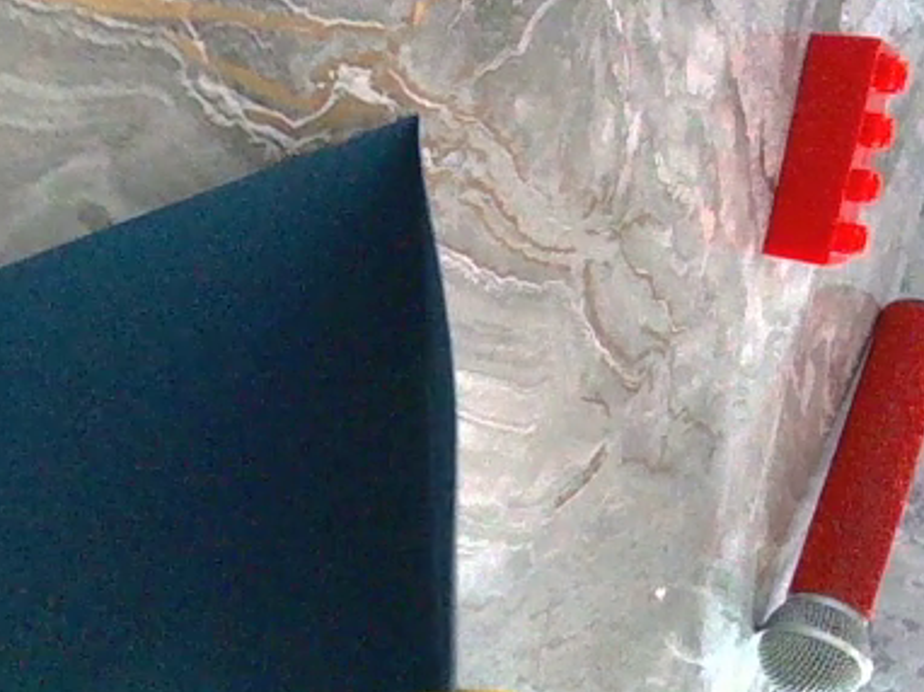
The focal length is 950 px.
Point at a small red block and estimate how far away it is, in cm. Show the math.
Pixel: (842, 124)
Edges: (814, 262), (862, 37)
Size in the image = √((862 - 814)² + (262 - 37)²) = 230 px
Physical size ≈ 6.3 cm
Distance = focal length × physical size / size in the image = 950 × 6.3 / 230 = 26.0 cm
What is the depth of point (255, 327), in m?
0.102
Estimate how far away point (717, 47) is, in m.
0.207
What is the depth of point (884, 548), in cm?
46.8
